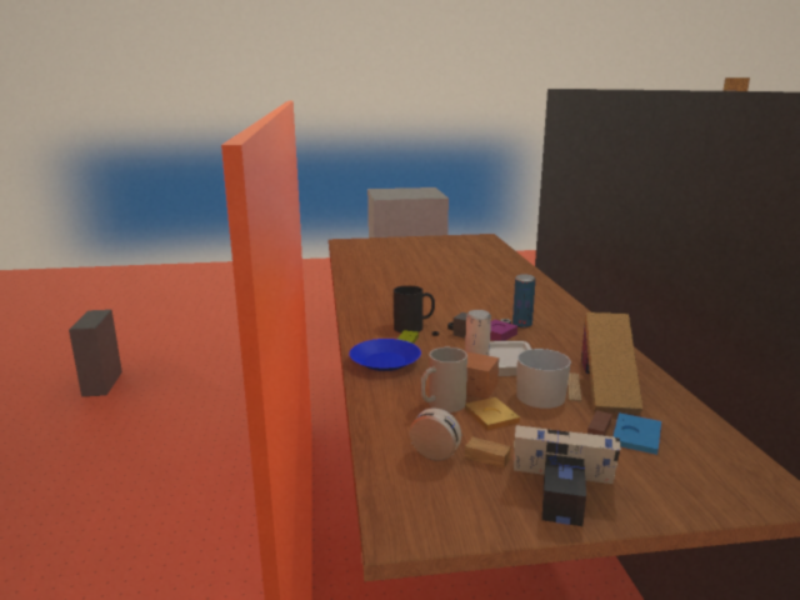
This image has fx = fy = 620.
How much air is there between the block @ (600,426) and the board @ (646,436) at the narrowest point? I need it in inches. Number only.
0.4
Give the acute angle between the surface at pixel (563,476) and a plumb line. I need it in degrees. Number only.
90
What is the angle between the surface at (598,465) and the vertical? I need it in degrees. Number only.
21
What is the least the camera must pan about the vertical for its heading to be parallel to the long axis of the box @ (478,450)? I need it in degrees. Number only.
63
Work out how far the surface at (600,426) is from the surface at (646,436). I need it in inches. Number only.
3.1
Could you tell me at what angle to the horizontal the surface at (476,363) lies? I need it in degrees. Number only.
2
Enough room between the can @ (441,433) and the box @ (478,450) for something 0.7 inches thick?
no
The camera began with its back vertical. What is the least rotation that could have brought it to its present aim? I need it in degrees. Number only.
19
